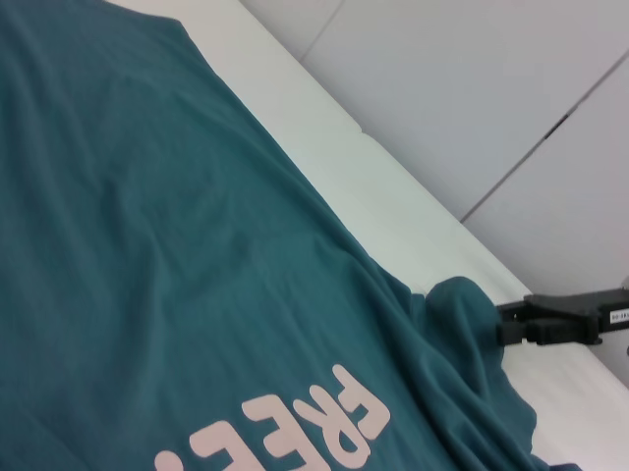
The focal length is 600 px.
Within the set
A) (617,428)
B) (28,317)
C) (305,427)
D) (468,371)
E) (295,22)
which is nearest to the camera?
(28,317)

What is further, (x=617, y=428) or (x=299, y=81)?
(x=299, y=81)

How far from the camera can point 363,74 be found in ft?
3.168

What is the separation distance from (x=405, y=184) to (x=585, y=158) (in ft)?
0.789

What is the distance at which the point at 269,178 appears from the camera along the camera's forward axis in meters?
0.547

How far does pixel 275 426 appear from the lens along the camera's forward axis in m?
0.314

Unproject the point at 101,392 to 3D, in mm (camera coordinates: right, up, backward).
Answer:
(-89, -66, -260)

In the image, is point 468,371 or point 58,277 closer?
point 58,277

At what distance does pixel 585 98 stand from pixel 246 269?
613 millimetres

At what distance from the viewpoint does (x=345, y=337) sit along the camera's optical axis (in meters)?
0.422

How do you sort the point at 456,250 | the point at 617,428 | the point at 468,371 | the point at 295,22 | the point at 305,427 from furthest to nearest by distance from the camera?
the point at 295,22
the point at 456,250
the point at 617,428
the point at 468,371
the point at 305,427

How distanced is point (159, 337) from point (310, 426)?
0.317ft

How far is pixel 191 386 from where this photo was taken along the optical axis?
0.296 metres

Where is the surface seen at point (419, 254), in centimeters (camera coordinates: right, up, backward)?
(12.2, -1.7, -65.8)

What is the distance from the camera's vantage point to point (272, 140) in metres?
0.607

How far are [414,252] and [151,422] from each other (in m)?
0.435

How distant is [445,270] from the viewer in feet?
2.218

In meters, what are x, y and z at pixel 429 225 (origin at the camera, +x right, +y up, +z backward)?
(0.157, 0.019, -0.771)

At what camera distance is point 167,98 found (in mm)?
535

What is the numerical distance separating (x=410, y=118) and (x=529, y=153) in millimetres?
186

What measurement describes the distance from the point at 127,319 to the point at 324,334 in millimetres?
151

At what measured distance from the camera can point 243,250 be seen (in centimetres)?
42.3
